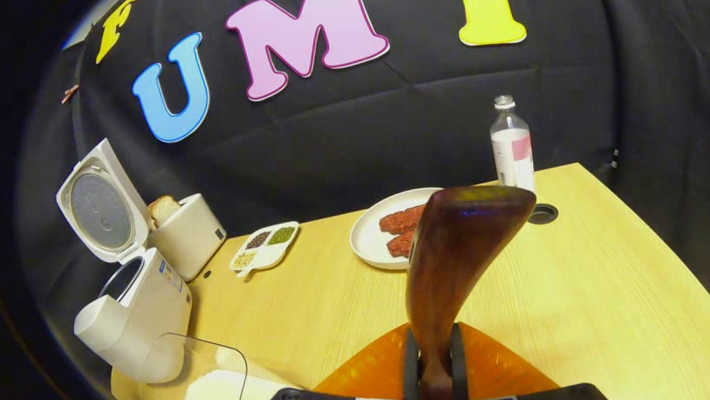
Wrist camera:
[request] distance camera pixel x=363, y=120
a) 205 mm b) 350 mm c) 599 mm
[reply] c
[request] What is the distance between pixel x=334, y=37 and the bottle seen at x=511, y=146, measured point to point?
a) 1585 mm b) 849 mm c) 455 mm
[reply] c
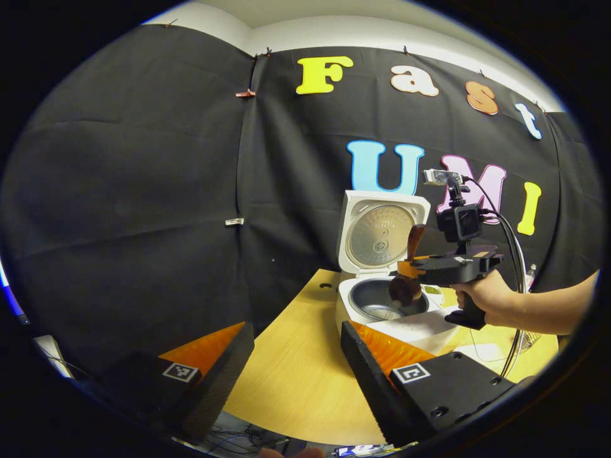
[request] distance camera the grey inner pot seen at x=377, y=306
a) 1097 mm b) 522 mm
[reply] b
[request] What is the distance between the grey inner pot seen at x=377, y=306 and pixel x=231, y=259, measured point to point?
a) 661 mm b) 466 mm
[reply] a
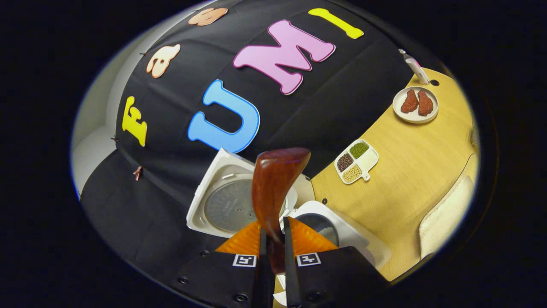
[request] distance camera the spoon seen at x=275, y=184
a) 120 mm b) 173 mm c) 84 mm
[reply] c
[request] What is the distance between pixel x=231, y=207 and pixel x=298, y=93, measured point to point?
a) 497 mm b) 303 mm
[reply] a
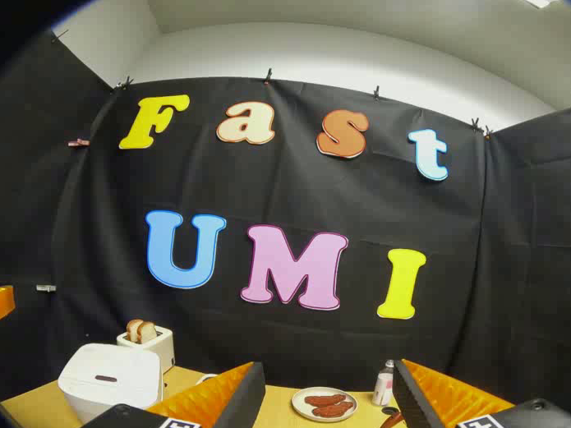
[request] distance camera the small bottle seen at x=384, y=383
a) 578 mm b) 301 mm c) 157 mm d) 1109 mm
[reply] a
[request] What is the distance between pixel x=430, y=290 and the small bottle seen at x=384, y=383, measured point to point?
a) 284 mm b) 767 mm c) 466 mm
[reply] c
